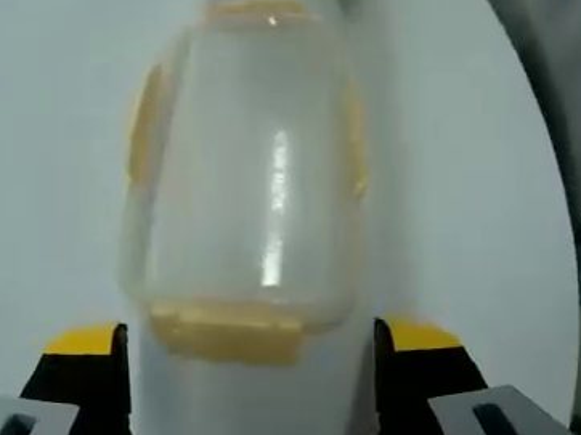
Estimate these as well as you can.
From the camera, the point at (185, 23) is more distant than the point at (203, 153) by three centimetres.
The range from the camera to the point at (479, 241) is sixteen centimetres.
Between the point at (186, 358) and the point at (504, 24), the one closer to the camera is the point at (186, 358).
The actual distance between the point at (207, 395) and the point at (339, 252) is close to nine centimetres.
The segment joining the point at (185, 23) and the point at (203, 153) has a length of ten centimetres.
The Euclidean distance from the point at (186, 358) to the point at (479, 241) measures fifteen centimetres.
